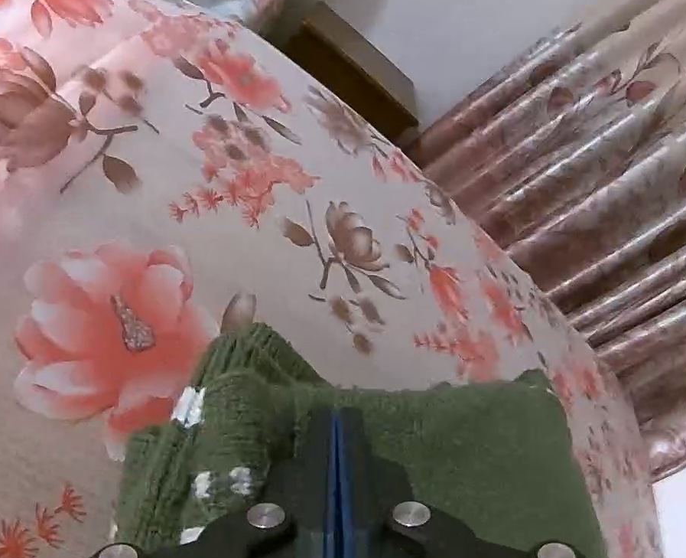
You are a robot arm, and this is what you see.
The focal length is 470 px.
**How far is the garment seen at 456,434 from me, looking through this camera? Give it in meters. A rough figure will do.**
0.15

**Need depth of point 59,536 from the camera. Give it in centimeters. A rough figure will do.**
10

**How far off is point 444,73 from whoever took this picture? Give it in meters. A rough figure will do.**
1.59

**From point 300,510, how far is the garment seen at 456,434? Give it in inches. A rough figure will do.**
3

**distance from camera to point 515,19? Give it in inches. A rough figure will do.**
55

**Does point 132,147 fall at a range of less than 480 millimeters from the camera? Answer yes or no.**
Yes.

